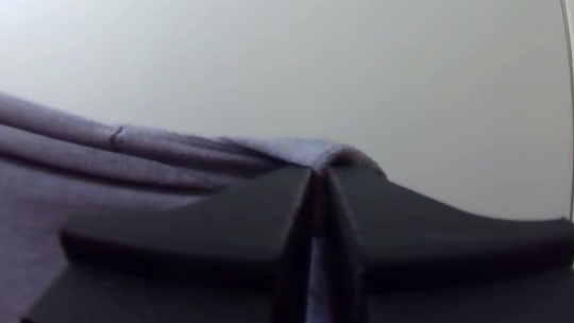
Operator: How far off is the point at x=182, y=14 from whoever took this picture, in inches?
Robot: approximately 10.2 inches
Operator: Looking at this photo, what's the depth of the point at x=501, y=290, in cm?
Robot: approximately 4.0 centimeters
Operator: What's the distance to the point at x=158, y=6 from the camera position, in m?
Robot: approximately 0.260 meters
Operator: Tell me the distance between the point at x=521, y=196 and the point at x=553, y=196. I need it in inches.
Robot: approximately 1.5 inches
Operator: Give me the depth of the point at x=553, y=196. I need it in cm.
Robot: approximately 26.9 centimeters
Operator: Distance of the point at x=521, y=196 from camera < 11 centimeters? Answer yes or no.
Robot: no
